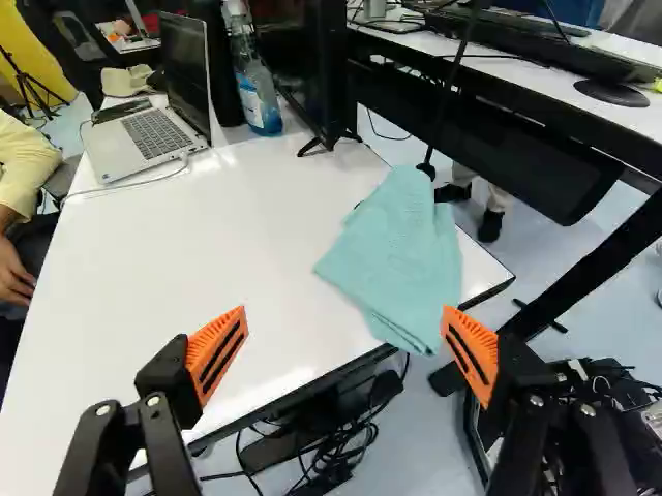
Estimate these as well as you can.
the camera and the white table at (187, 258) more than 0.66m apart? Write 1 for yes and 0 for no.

0

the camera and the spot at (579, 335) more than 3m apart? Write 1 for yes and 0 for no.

0

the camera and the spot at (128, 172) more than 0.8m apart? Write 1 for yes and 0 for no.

0

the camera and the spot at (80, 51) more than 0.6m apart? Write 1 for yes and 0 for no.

1

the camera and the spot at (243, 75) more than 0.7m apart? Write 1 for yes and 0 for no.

0

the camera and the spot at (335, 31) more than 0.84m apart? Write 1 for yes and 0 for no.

0

